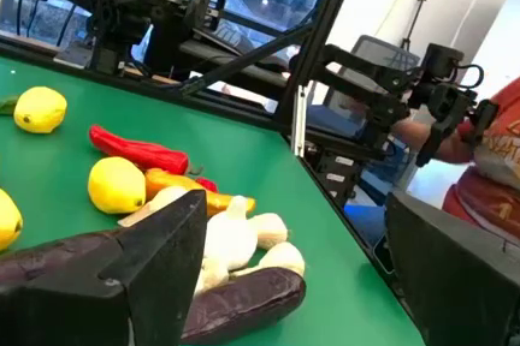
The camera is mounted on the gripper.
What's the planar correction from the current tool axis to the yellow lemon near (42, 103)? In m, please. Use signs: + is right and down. (-0.266, 0.056)
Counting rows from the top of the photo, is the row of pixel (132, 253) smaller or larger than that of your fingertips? larger
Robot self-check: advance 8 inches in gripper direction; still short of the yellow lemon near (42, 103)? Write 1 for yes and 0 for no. 1
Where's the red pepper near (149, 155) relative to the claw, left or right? left
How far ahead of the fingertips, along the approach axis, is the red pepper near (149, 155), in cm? 33.2
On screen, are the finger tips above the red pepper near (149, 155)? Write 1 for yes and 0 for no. 0
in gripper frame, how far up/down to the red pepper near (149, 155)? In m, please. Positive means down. 0.116
